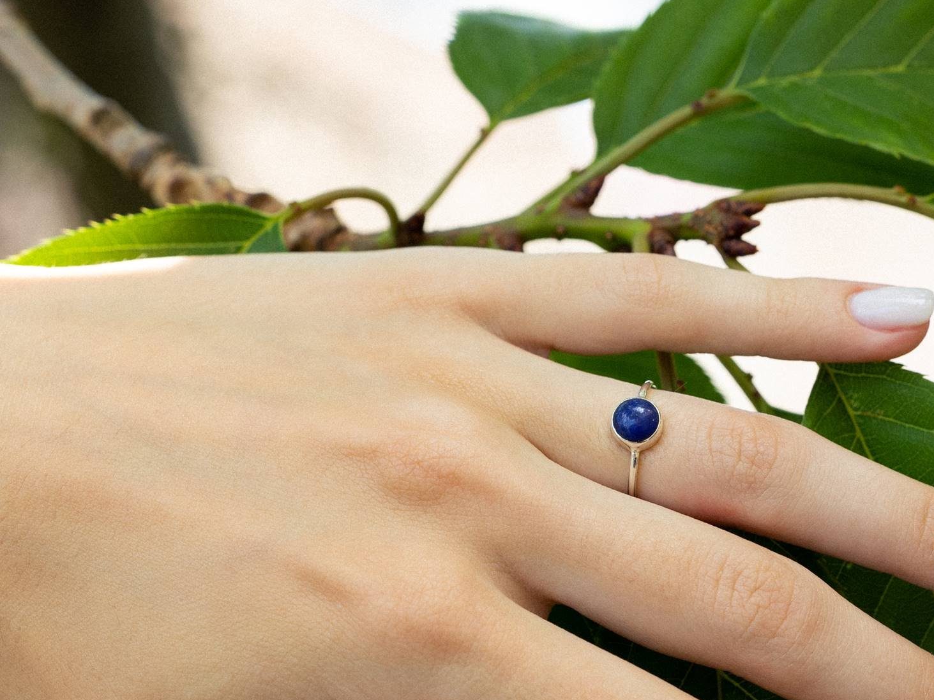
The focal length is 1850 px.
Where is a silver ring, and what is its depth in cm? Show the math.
Pixel: (636, 429)
Edge pixels: (630, 495), (648, 377)
Apparent size = sqrt((648 - 630)^2 + (495 - 377)^2) = 119 px
Actual size: about 1.7 cm
Depth = focal length * actual size / apparent size = 1850 * 1.7 / 119 = 26.4 cm
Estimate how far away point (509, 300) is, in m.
0.281
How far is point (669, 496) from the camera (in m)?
0.267
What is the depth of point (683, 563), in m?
0.255
